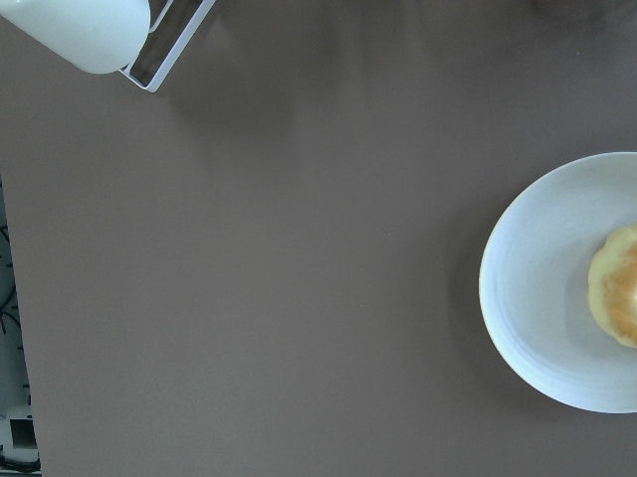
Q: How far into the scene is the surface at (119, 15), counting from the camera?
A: 30.3 cm
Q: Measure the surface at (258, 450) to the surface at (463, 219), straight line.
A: 28.2 cm
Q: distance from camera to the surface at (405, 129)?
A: 38.3 cm
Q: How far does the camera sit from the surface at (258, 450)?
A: 43.2 cm
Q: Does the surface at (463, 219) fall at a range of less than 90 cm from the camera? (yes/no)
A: yes
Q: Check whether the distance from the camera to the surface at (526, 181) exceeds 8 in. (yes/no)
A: yes
